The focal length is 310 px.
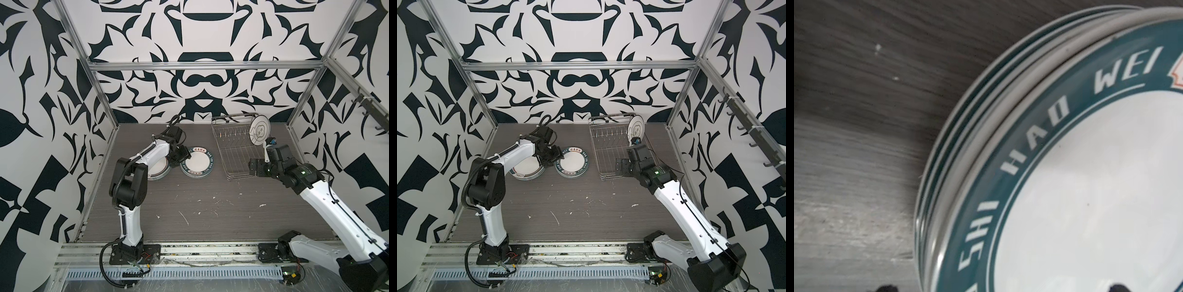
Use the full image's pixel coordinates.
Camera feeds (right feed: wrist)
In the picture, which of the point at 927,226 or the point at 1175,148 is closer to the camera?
the point at 927,226

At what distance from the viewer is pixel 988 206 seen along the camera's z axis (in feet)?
0.35

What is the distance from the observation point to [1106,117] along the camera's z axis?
124 millimetres

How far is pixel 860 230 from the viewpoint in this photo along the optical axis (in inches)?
5.67

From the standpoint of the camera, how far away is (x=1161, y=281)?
0.18 m

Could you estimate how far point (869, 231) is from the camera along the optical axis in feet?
0.48

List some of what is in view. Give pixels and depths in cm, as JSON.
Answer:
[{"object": "stacked teal-rimmed white plates", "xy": [1109, 200], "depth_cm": 14.4}]

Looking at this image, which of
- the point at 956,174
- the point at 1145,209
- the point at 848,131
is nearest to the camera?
the point at 956,174

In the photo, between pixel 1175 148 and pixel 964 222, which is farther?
pixel 1175 148

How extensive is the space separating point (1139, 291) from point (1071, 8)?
15.0 centimetres

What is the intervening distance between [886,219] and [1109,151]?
105 mm

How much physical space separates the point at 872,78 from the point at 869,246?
75mm

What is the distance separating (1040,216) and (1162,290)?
0.10m

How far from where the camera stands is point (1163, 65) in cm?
11.2

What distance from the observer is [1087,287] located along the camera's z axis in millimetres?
161

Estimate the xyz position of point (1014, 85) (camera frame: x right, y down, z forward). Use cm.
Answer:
(0.8, -1.8, 9.3)

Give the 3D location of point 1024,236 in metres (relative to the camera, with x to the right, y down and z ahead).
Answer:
(0.016, 0.036, 0.132)

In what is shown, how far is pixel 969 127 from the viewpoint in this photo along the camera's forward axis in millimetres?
103
